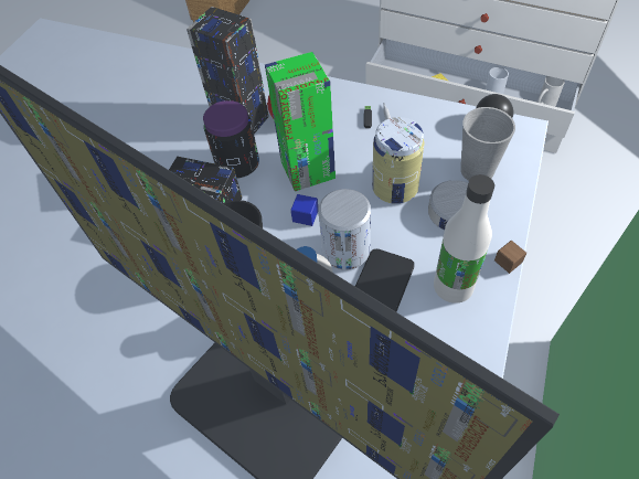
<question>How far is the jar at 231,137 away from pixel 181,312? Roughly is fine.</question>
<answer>323 millimetres</answer>
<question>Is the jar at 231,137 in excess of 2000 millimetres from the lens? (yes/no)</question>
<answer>No</answer>
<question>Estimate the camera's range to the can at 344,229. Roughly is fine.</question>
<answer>757 millimetres</answer>
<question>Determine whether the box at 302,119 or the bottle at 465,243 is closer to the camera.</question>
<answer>The bottle</answer>
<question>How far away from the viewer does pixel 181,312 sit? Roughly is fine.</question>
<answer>679 millimetres</answer>
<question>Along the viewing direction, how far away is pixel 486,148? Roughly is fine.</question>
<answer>844 millimetres</answer>
